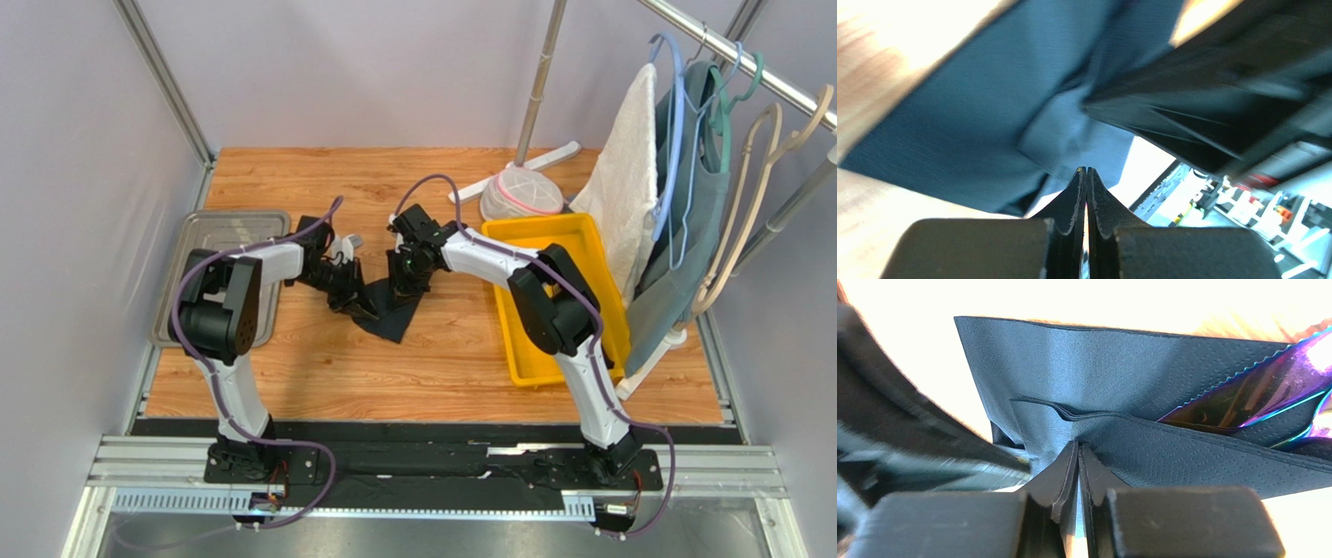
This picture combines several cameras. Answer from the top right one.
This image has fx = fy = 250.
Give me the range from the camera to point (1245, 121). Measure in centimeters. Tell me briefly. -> Looks like 10.7 centimetres.
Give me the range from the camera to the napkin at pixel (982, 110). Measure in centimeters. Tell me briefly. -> Looks like 9.9 centimetres.
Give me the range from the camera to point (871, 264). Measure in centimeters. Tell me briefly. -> Looks like 10.0 centimetres.
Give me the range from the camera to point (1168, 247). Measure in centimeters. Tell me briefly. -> Looks like 3.1 centimetres.
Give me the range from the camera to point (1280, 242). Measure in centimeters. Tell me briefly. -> Looks like 364.7 centimetres.
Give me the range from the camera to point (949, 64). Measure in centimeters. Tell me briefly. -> Looks like 8.1 centimetres.
